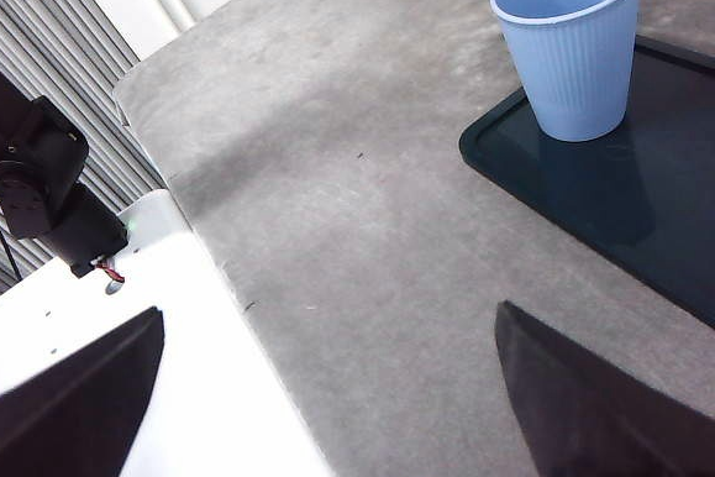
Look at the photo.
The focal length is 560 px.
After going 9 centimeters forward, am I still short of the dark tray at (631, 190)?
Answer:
yes
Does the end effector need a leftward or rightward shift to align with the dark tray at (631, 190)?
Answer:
Should be right.
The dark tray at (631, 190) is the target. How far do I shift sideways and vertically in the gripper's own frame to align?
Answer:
Move 17.8 centimeters right and 4.9 centimeters down.
